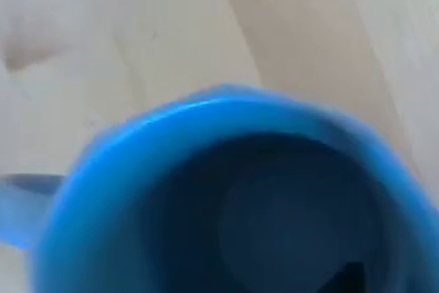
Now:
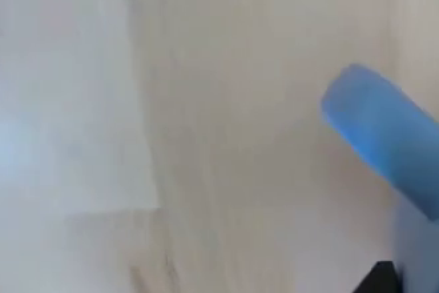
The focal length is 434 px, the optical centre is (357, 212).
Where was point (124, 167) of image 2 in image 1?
out of view
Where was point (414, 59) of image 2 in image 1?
hidden
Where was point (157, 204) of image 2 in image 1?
out of view
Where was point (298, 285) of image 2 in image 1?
out of view
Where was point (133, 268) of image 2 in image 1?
out of view
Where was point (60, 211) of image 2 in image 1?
out of view
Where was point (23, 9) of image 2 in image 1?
out of view
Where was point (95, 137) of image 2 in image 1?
out of view
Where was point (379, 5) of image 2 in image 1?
[128, 99]
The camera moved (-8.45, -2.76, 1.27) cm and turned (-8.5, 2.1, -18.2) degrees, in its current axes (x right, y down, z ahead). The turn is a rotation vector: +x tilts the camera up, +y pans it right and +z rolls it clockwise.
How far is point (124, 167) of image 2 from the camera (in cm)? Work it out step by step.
In image 1: out of view, so can't triangulate
Depth: about 16.5 cm
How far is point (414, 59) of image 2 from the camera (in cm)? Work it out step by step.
In image 1: hidden, so can't triangulate
Depth: about 15.4 cm
